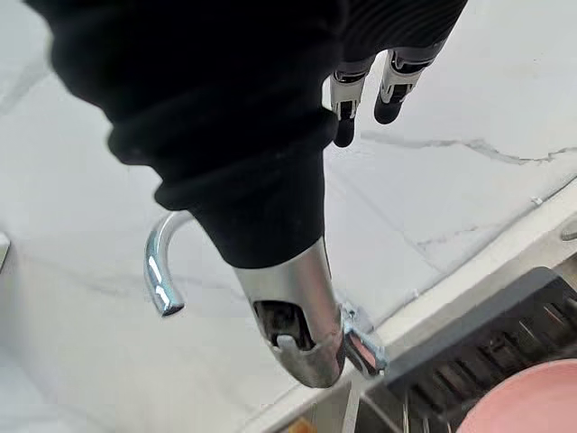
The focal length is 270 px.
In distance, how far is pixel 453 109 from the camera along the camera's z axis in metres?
0.400

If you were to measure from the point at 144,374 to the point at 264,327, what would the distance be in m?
0.662

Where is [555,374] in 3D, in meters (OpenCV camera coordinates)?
(0.229, 0.122, 0.220)

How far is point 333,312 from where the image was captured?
3.28 inches

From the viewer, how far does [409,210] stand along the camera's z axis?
42.5cm

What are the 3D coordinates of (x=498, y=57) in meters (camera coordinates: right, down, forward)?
(0.307, -0.245, 0.379)

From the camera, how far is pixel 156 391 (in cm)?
59.9

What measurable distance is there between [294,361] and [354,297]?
0.394 m

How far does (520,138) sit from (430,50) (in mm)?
402

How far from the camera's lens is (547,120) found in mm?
366

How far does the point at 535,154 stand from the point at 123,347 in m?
0.820

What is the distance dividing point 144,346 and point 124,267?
0.614ft

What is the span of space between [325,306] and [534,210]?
454mm

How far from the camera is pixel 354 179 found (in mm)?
446

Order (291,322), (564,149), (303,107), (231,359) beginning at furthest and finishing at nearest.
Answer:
1. (231,359)
2. (564,149)
3. (291,322)
4. (303,107)

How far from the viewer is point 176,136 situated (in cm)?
4.7

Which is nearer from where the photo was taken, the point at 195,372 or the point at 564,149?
the point at 564,149

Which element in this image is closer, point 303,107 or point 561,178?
point 303,107

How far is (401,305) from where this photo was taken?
433 mm

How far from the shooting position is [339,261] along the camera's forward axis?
1.510ft

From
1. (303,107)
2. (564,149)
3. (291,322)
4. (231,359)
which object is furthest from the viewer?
(231,359)

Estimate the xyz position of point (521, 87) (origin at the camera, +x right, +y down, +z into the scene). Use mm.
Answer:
(335, -199, 372)

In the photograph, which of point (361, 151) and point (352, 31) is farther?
point (361, 151)
